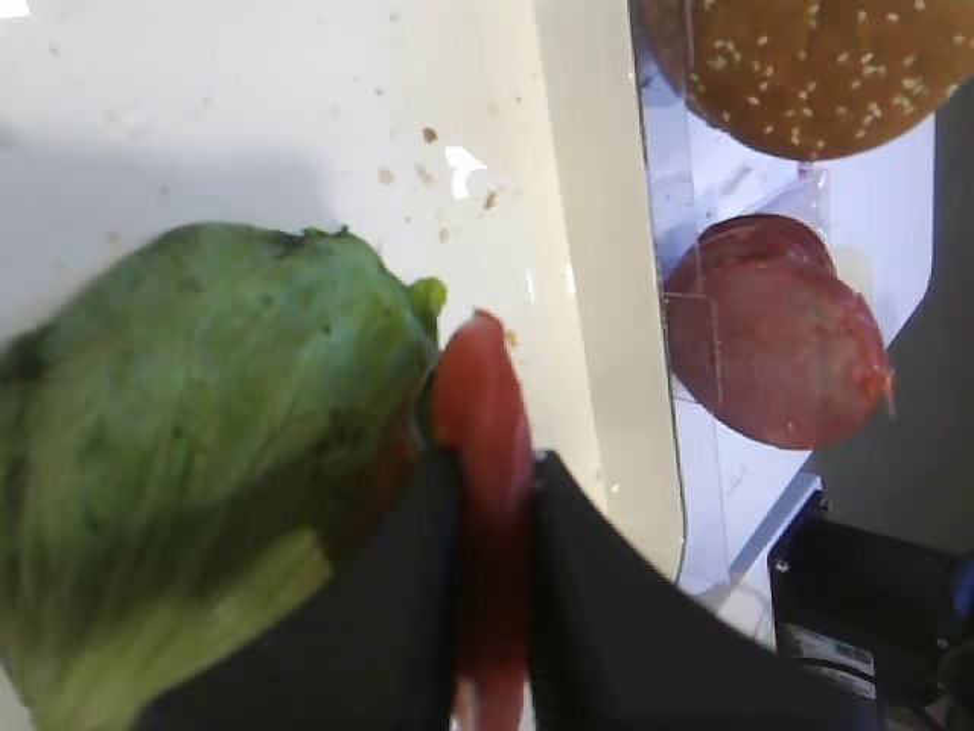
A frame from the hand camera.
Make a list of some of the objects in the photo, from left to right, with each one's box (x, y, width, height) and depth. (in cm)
- white tray: [0, 0, 683, 576]; 19.5 cm
- green lettuce leaf: [0, 224, 446, 507]; 11.9 cm
- sesame burger bun: [641, 0, 333, 160]; 19.5 cm
- red salami slice: [665, 216, 169, 78]; 23.5 cm
- red salami slice: [667, 260, 225, 189]; 22.3 cm

